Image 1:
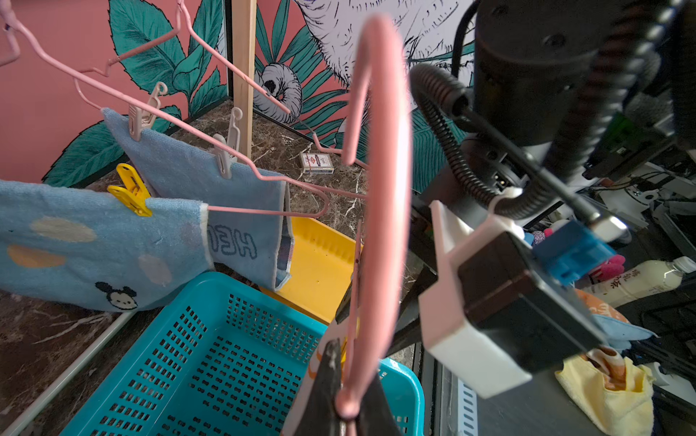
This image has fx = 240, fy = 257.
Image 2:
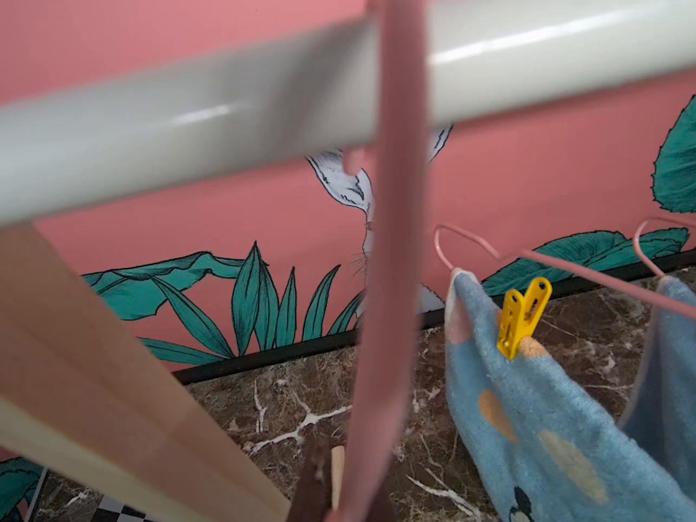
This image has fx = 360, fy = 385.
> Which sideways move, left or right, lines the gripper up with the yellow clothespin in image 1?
left
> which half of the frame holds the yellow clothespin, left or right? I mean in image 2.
right
